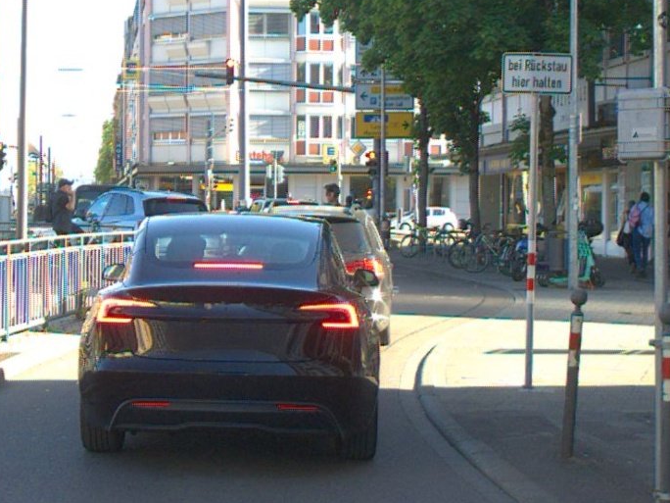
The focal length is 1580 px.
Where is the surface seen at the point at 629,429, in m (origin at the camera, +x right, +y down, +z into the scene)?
(1.95, 1.13, 10.87)

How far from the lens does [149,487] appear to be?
8.73m

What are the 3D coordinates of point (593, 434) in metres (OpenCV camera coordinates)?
(1.66, 1.13, 10.56)

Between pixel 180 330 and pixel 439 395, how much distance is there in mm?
4307

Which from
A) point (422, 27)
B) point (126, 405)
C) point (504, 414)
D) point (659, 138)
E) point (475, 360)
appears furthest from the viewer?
point (659, 138)

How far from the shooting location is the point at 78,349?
15.7 meters

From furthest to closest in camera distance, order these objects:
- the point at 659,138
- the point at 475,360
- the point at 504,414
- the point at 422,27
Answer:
the point at 659,138
the point at 422,27
the point at 475,360
the point at 504,414

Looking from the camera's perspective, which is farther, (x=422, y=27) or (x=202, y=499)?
(x=422, y=27)

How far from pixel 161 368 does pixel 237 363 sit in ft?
1.43

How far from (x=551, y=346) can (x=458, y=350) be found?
4.08 feet

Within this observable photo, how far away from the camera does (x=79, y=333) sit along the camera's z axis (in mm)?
16402

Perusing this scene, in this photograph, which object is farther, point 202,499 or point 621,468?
point 621,468

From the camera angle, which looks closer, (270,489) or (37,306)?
(270,489)

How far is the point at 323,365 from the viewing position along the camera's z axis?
9051mm

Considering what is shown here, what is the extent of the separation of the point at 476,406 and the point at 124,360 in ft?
12.5

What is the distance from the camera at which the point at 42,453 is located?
9.72 metres

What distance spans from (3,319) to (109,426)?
601 centimetres

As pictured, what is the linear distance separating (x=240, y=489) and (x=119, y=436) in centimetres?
126

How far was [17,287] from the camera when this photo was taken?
15.4 meters

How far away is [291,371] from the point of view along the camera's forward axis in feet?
29.7

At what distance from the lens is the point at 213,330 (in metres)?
9.03

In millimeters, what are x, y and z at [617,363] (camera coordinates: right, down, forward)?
(2669, 1006, 15495)

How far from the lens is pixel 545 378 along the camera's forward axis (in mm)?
14142
